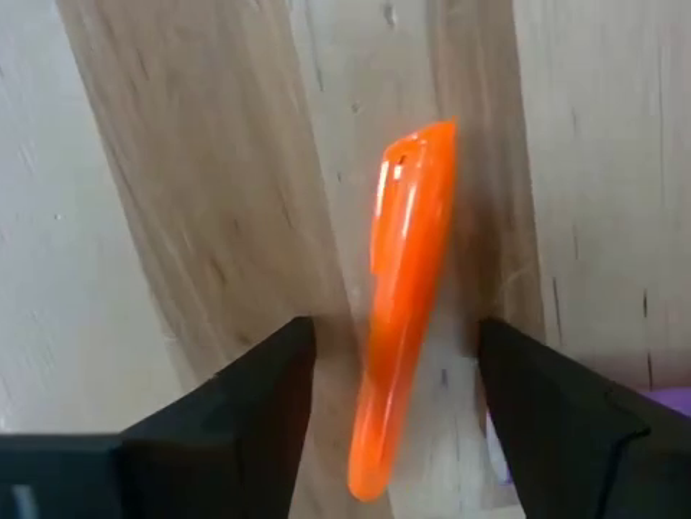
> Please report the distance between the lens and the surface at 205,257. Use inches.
3.7 inches.
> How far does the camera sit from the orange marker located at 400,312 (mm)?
90 millimeters.
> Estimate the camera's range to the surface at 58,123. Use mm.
88 millimeters.
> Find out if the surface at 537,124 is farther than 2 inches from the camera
Yes.
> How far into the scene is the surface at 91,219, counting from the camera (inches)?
3.7 inches.
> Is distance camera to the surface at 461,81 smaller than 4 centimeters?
No.
